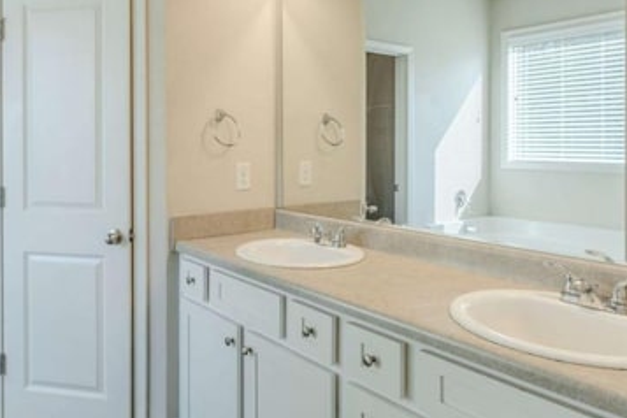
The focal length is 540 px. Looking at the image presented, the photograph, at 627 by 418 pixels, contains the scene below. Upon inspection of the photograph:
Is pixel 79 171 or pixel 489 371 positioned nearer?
pixel 489 371

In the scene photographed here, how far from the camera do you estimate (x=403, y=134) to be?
88.5 inches

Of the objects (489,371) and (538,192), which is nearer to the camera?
(489,371)

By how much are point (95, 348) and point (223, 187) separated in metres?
0.89

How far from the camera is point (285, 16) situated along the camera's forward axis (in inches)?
99.2

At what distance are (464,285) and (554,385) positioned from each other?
2.02 feet

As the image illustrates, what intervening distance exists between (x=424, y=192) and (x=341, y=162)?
0.45 meters

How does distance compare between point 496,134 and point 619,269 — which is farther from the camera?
point 496,134

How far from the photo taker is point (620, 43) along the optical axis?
5.34 ft

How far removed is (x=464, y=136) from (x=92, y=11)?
1573 millimetres

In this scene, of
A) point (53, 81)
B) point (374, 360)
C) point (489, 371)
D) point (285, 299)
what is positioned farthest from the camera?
point (53, 81)

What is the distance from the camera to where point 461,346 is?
50.2 inches

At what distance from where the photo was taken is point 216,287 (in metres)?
2.07

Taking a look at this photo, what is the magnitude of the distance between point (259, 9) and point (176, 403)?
5.93ft

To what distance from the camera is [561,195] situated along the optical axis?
1.80m

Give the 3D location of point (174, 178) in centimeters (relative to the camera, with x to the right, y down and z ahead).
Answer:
(-60, -13, 224)

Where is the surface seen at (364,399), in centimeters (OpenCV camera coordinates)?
(12, 50, 155)

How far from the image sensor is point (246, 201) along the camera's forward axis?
252 cm

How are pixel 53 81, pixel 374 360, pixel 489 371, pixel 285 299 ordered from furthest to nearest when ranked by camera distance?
pixel 53 81 > pixel 285 299 > pixel 374 360 > pixel 489 371

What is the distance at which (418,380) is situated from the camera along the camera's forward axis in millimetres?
1411

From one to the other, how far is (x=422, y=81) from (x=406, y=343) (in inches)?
43.7

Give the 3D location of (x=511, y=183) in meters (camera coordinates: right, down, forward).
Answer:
(0.65, -0.10, 1.92)

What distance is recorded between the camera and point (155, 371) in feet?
7.60
